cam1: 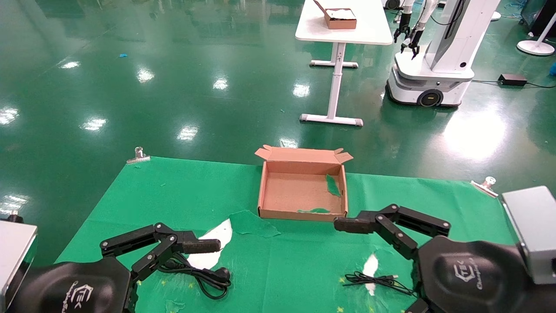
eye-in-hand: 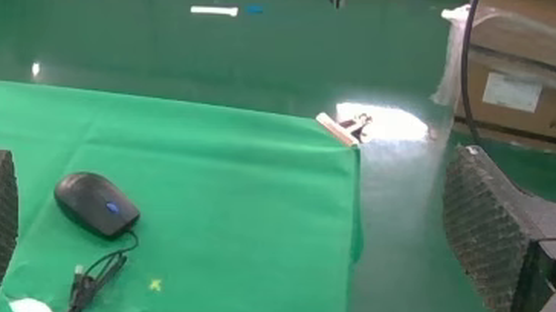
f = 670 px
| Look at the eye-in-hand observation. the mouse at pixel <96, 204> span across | 0.059 m. |
